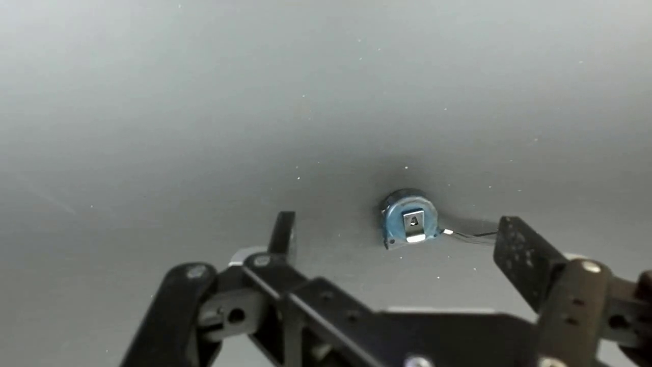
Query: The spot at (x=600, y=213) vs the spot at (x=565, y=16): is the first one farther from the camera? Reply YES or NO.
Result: YES
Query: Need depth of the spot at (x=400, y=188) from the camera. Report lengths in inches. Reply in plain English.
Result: The depth is 16.8 inches.
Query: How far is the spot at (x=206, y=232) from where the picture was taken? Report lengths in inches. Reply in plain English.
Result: The camera is 17.3 inches from the spot at (x=206, y=232).
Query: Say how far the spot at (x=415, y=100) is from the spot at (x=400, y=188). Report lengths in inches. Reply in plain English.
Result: 3.9 inches
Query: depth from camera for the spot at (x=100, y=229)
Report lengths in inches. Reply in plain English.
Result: Estimated at 17.1 inches.
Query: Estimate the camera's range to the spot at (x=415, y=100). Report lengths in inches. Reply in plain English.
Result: I'd estimate 15.5 inches.
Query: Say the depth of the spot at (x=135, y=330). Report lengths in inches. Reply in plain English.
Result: Roughly 19.0 inches.
